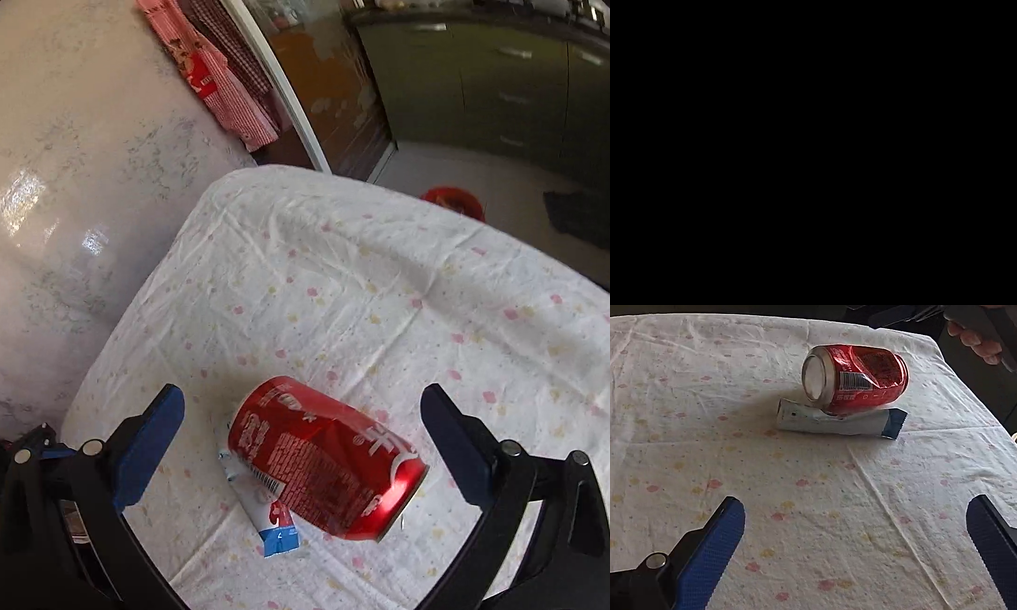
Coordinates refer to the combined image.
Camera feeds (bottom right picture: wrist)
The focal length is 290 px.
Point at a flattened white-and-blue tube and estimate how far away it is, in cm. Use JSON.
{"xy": [840, 424], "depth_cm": 27.6}
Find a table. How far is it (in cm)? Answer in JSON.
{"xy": [620, 442], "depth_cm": 18.6}
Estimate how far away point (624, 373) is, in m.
0.244
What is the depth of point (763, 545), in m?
0.175
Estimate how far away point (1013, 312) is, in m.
0.239
